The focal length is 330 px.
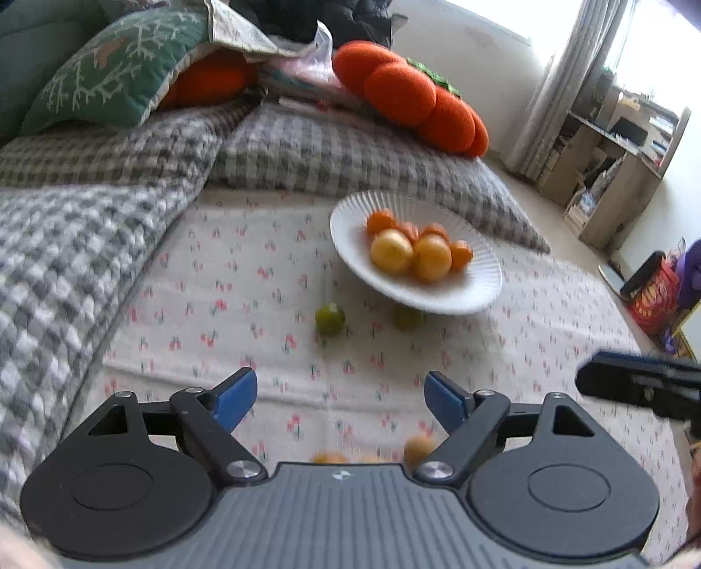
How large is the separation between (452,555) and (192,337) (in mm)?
268

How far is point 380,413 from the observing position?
255mm

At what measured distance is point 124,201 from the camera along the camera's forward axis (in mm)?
285

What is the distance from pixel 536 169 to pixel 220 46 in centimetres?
234.9

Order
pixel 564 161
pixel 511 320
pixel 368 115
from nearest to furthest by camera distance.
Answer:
pixel 511 320, pixel 368 115, pixel 564 161

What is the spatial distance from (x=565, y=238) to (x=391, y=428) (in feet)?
6.313

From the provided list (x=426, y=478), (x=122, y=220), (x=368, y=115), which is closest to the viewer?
(x=426, y=478)

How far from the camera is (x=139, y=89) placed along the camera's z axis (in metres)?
0.327

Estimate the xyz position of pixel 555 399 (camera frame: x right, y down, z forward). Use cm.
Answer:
(6.7, 3.1, 8.2)

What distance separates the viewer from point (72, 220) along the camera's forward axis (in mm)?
236

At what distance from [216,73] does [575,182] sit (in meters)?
2.536

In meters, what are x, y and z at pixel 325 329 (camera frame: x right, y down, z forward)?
(-0.013, 0.026, 0.291)

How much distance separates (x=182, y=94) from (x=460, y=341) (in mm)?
590

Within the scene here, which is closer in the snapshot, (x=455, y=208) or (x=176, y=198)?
(x=176, y=198)

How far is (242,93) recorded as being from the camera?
570 millimetres

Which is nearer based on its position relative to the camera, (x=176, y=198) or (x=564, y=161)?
(x=176, y=198)

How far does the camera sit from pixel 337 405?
25.2 centimetres

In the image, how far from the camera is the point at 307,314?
0.310m

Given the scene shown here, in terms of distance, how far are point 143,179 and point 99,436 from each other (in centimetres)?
39.5

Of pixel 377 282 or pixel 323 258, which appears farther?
pixel 323 258

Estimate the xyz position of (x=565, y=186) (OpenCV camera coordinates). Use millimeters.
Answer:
(1715, -862, 1949)

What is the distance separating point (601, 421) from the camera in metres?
0.290

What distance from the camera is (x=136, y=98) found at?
32.9 centimetres
